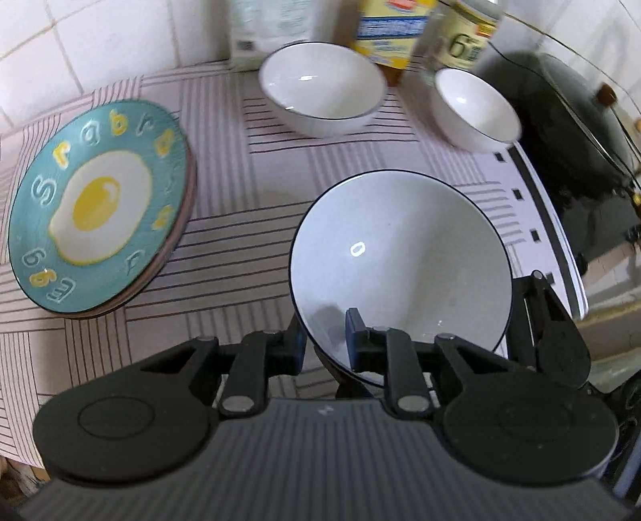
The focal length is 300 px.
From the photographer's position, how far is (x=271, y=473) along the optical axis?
42 millimetres

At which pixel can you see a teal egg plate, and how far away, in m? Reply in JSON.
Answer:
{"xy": [100, 209], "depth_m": 0.204}

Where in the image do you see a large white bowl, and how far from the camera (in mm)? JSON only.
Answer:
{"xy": [401, 265], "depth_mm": 188}

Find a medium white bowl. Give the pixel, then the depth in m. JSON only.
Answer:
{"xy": [321, 86], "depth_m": 0.283}

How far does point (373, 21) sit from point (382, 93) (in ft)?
0.331

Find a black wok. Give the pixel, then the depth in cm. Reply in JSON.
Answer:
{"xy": [569, 160], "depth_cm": 31.4}

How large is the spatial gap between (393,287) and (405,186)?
2.59 inches

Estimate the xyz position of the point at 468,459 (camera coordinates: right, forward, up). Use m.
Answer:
(0.028, 0.042, -0.039)

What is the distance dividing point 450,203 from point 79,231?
0.939ft

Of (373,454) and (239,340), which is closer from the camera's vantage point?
(373,454)

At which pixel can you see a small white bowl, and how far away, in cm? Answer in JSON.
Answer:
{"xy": [477, 108], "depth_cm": 31.4}

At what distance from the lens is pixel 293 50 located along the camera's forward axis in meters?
0.250

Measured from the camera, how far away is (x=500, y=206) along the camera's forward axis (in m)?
0.304

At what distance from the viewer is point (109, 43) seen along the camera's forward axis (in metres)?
0.223

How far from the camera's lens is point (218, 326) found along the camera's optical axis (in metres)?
0.216

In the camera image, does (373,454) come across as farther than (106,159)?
No

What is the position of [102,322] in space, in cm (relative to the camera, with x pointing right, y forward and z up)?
(-18.4, 19.6, -5.8)

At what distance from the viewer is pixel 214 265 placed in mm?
231

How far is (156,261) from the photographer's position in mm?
179

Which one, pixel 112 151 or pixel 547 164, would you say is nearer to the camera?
pixel 112 151

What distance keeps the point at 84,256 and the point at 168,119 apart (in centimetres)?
13.5

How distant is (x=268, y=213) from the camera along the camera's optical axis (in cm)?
25.4
